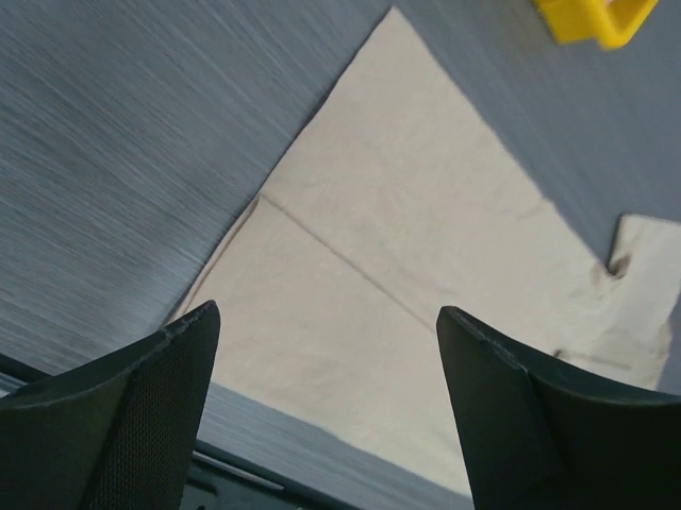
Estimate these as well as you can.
the point at column 519, row 372/the point at column 439, row 307 farther from lens: point at column 439, row 307
farther from camera (the point at column 104, row 373 vs the point at column 37, row 360): point at column 37, row 360
depth of the point at column 250, row 370 (cm): 33.9
camera-to-point at column 372, row 130 distance (cm): 33.9
distance camera to the point at column 477, row 90 (cm): 37.4
